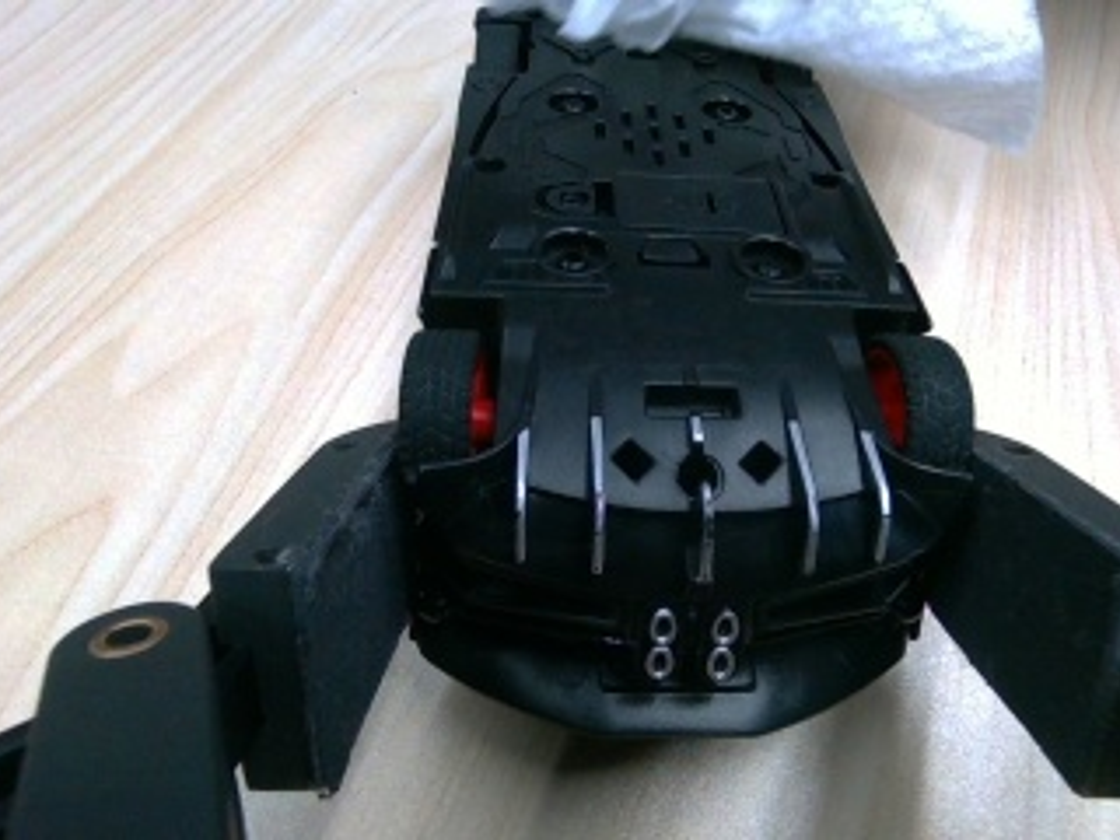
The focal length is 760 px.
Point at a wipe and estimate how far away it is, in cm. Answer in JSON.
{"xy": [950, 54], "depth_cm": 13.5}
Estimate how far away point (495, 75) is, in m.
0.129
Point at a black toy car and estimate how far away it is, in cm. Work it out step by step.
Pixel: (687, 439)
Opposite edges: (414, 337), (964, 457)
Span in the image = sqrt((964 - 414)^2 + (457 - 337)^2) = 563 px
Actual span: about 6.0 cm
Depth = focal length * actual span / span in the image = 760 * 6.0 / 563 = 8.1 cm
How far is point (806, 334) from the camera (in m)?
0.084
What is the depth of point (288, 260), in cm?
15.9
